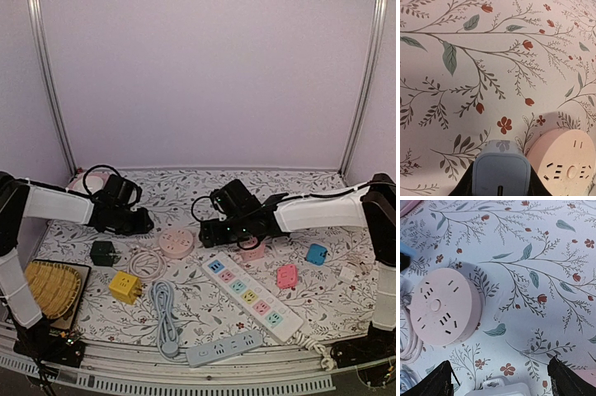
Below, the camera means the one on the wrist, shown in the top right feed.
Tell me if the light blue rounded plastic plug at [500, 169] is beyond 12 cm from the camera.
no
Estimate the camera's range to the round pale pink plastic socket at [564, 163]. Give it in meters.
0.125 m or so.
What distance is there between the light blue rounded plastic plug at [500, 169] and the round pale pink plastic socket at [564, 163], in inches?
4.1 in
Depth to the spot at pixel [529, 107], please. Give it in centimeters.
It's about 15.5 cm away.
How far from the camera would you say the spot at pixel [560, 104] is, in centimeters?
About 17.1 cm from the camera.
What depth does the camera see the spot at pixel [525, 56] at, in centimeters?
It's 16.4 cm away.
